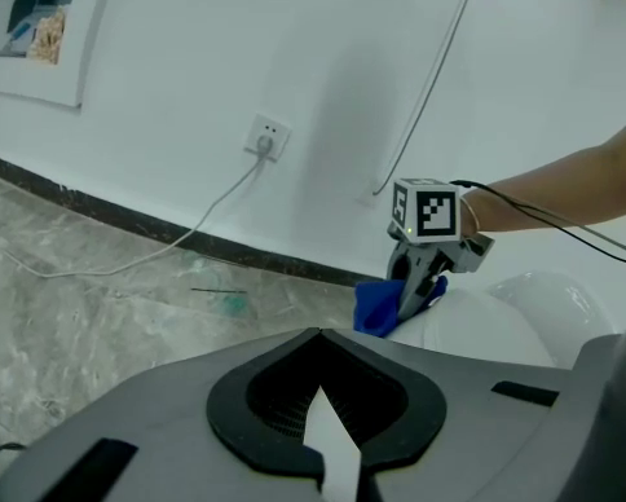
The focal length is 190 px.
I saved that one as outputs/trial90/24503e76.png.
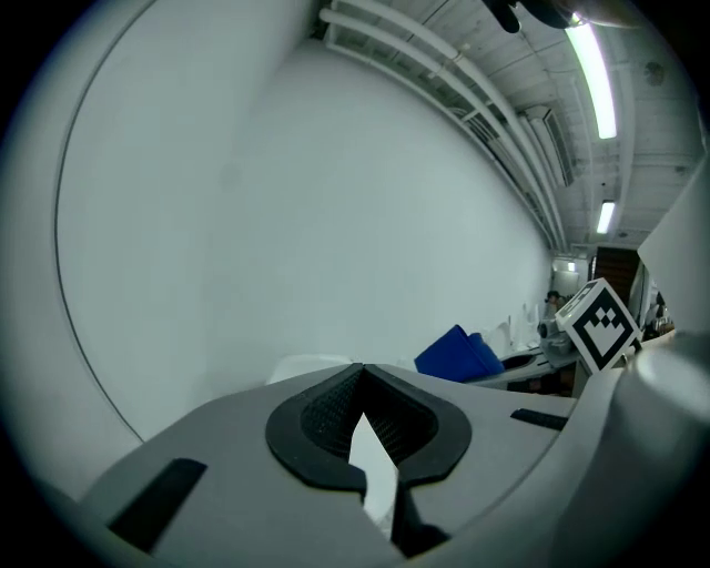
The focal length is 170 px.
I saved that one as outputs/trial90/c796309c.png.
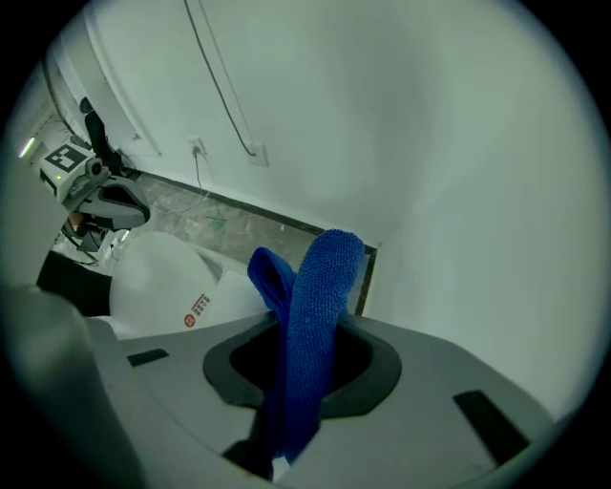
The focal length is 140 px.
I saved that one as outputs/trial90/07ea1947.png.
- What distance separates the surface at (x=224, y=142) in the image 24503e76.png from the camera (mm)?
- 390 mm.
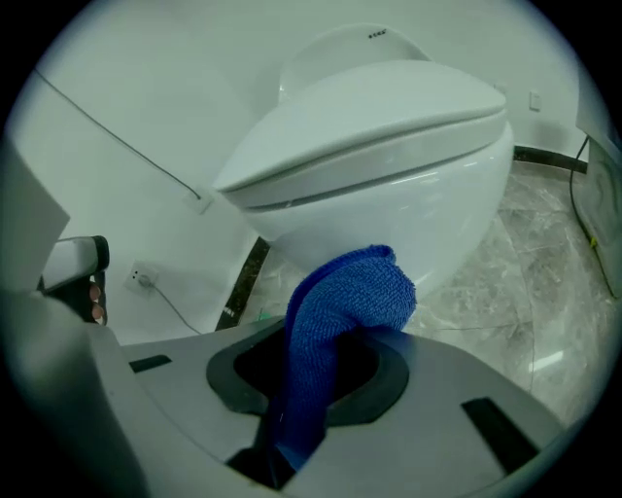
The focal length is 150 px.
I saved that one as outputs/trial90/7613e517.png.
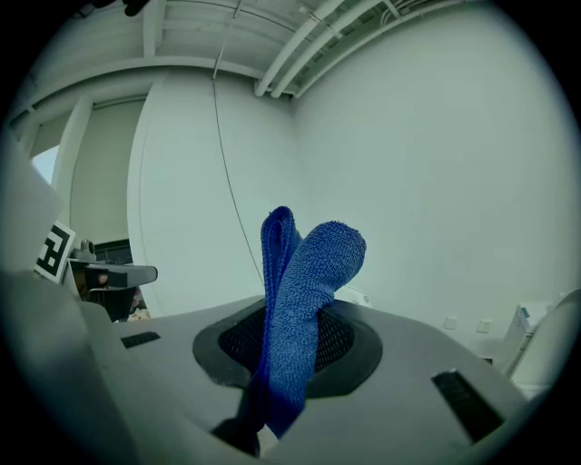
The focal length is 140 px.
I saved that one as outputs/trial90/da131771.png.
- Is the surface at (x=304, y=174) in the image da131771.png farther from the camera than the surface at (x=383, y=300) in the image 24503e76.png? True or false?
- True.
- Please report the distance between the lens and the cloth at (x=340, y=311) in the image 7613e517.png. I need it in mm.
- 77 mm.
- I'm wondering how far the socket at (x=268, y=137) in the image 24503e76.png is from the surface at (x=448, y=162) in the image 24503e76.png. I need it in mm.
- 555 mm.
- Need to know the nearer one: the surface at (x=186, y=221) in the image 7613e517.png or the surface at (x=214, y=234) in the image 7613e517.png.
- The surface at (x=186, y=221) in the image 7613e517.png.
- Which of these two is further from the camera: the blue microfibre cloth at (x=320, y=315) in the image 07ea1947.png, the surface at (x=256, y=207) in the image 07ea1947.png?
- The surface at (x=256, y=207) in the image 07ea1947.png.
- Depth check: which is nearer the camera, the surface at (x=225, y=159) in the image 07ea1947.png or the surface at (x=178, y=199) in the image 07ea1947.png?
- The surface at (x=225, y=159) in the image 07ea1947.png.
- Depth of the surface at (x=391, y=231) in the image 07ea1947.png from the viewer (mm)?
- 558 mm.
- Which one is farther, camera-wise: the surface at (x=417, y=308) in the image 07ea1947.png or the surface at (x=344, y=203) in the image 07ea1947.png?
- The surface at (x=344, y=203) in the image 07ea1947.png.
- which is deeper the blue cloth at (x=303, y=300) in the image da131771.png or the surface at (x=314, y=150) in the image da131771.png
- The surface at (x=314, y=150) in the image da131771.png.
